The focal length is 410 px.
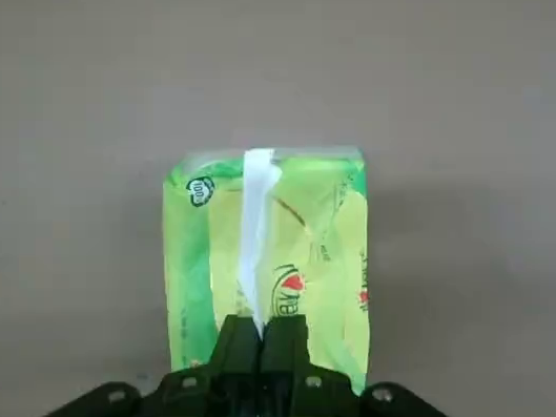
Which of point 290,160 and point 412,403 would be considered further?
point 290,160

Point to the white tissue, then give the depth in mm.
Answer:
(259,215), 181 mm

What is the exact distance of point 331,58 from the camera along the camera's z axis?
0.796 feet

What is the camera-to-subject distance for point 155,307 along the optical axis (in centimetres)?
25.1

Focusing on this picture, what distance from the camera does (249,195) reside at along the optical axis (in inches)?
7.10

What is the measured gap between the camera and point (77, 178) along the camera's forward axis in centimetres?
24.7

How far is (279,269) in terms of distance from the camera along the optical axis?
0.18 meters

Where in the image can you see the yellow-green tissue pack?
(325,257)

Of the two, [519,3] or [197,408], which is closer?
[197,408]

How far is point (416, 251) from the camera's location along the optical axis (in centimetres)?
24.9

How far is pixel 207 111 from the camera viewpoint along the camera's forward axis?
24.5cm

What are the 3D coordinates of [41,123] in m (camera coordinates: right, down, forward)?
(-0.141, -0.051, 0.246)

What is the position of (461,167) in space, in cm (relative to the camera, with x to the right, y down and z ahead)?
(11.3, -2.5, 24.6)

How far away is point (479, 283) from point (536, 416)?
0.316 feet

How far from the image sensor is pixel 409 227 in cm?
24.8

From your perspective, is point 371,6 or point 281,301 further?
point 371,6

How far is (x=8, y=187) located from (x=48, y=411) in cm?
14.0

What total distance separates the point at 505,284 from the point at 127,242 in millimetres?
235

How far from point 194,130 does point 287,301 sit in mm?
123
